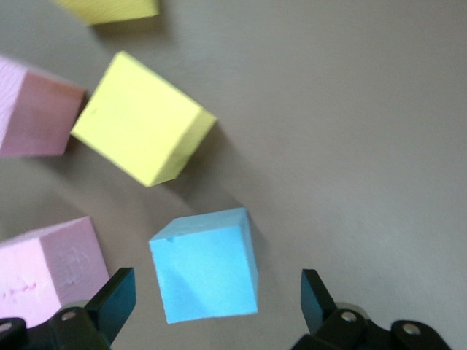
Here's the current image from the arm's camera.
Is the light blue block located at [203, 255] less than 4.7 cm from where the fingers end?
Yep.

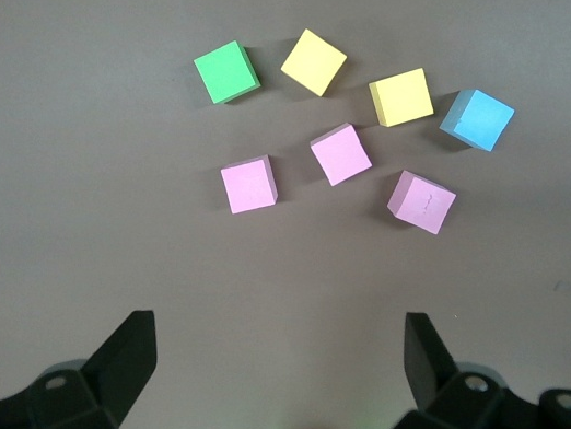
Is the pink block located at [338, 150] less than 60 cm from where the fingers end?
Yep.

